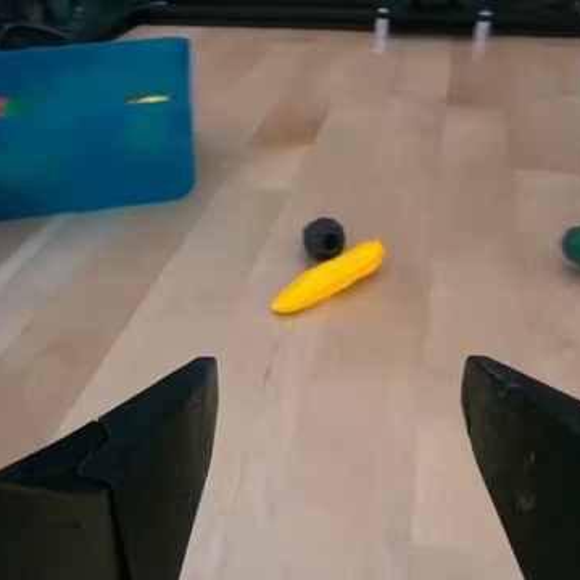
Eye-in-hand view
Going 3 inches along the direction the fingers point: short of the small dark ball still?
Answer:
Yes
